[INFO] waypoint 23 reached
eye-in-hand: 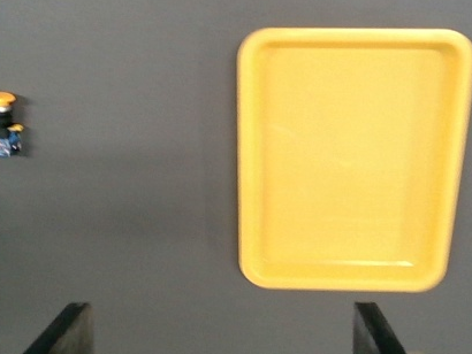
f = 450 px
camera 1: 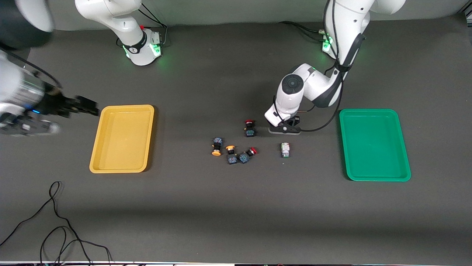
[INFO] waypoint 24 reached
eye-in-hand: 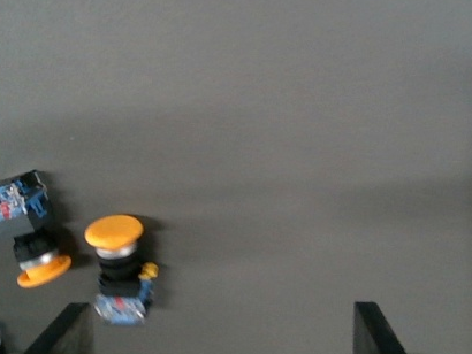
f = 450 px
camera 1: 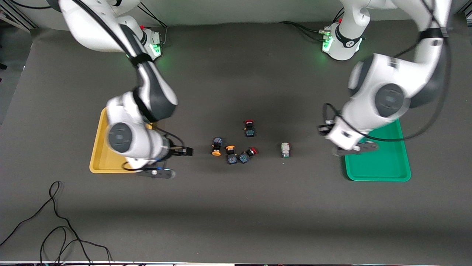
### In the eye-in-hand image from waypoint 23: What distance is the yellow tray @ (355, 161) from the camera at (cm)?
56.3 centimeters

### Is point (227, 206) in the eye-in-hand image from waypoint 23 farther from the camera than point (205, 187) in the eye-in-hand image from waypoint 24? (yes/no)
Yes

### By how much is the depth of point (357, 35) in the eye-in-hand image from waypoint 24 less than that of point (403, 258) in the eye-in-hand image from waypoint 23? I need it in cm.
32.7 centimeters

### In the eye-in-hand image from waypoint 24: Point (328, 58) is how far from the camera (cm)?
28.2 centimeters

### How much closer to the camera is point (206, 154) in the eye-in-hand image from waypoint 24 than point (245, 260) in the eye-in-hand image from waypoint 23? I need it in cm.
27.9 centimeters

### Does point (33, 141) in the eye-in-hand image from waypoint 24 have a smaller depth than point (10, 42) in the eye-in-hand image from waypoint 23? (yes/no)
Yes

